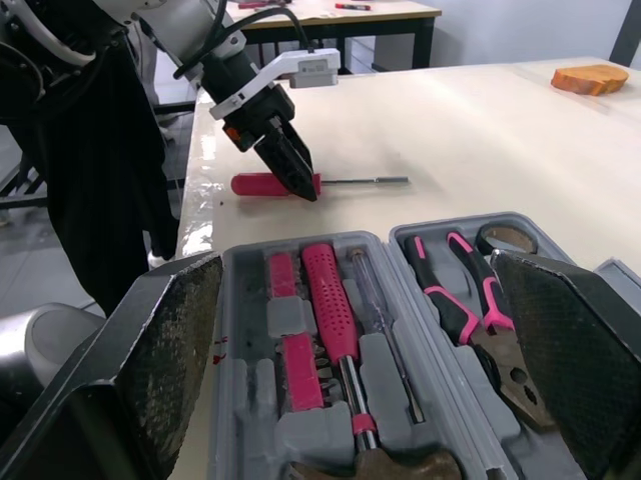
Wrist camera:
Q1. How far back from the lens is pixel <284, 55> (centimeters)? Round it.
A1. roughly 32 cm

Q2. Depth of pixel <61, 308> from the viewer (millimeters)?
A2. roughly 340 mm

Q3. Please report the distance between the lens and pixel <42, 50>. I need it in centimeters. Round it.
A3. roughly 28 cm

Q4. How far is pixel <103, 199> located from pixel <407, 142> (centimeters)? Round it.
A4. roughly 66 cm

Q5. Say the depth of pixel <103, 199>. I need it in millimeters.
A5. roughly 814 mm

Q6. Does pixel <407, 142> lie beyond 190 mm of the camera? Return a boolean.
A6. true

